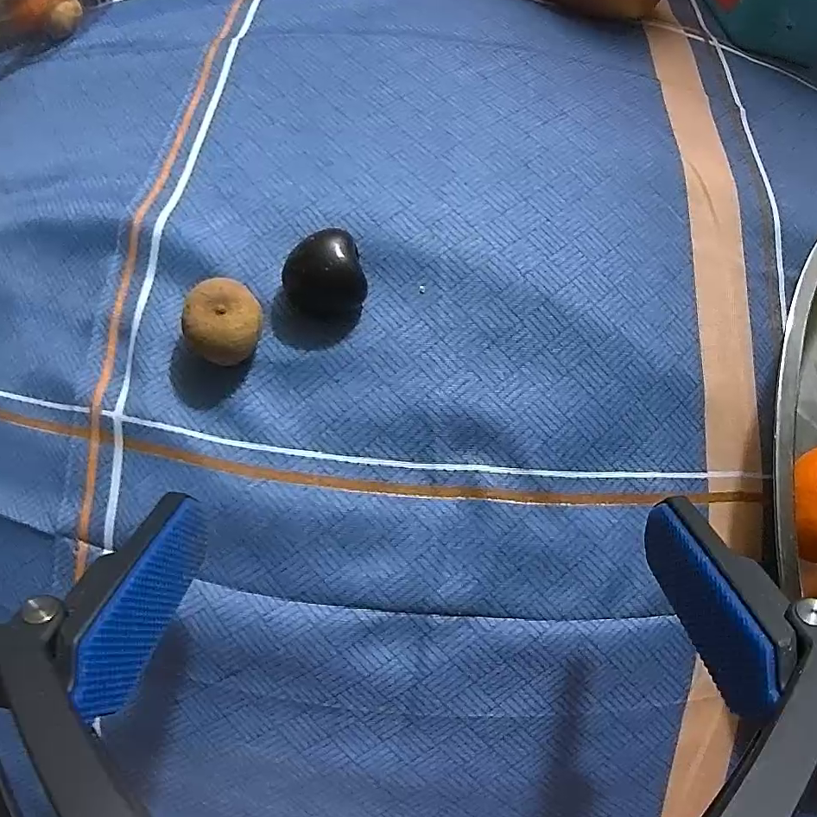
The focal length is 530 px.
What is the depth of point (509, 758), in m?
0.124
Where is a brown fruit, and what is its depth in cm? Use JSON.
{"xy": [222, 315], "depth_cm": 14.4}
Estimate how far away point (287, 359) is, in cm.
16.1
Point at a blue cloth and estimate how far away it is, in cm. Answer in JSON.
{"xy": [423, 642], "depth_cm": 13.6}
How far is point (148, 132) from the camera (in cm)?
18.7
